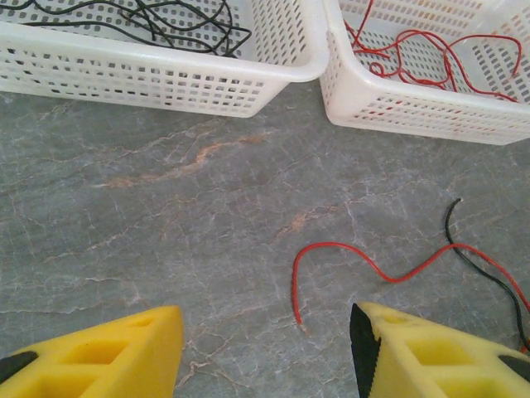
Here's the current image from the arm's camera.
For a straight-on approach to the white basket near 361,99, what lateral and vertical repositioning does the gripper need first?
9.0 cm to the right and 2.3 cm up to line up with the white basket near 361,99.
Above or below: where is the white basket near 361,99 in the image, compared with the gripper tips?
The white basket near 361,99 appears above the gripper tips in the image.
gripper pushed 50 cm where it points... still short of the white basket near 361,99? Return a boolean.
False
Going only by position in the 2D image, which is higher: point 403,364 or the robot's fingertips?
The robot's fingertips are higher in the 2D image.
